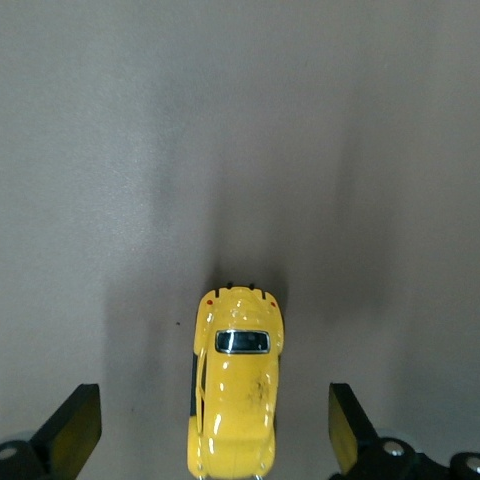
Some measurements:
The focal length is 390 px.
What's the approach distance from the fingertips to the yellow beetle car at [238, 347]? Approximately 0.6 in
